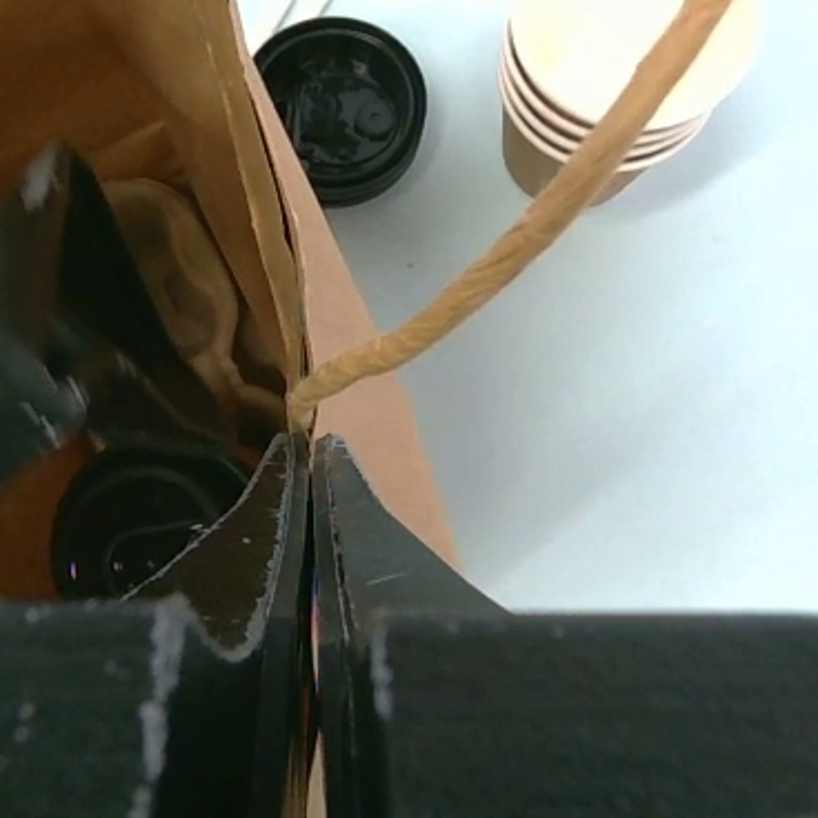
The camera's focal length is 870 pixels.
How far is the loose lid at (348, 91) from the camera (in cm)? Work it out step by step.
True size: about 9.3 cm
Opposite edges: (315, 19), (392, 184)
Apparent size = sqrt((392 - 315)^2 + (184 - 19)^2) = 182 px
Distance from the camera = focal length * true size / apparent size = 870 * 9.3 / 182 = 44.5 cm
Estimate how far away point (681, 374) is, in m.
0.41
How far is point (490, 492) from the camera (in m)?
0.41
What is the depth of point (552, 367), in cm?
42.1
